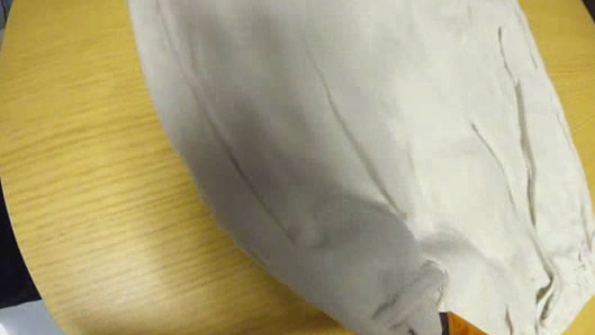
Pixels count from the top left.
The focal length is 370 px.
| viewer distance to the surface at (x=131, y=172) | 5.7 in. |
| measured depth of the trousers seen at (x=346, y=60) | 7.3 in. |
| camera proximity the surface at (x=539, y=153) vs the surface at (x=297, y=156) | The surface at (x=297, y=156). |
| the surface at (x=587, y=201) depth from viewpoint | 9.9 in. |
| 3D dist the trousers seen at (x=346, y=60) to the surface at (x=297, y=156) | 2.7 in. |
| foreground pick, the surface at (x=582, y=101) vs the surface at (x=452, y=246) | The surface at (x=452, y=246). |
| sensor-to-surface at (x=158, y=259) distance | 5.5 in. |
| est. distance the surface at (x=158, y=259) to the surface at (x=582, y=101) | 17.4 in. |
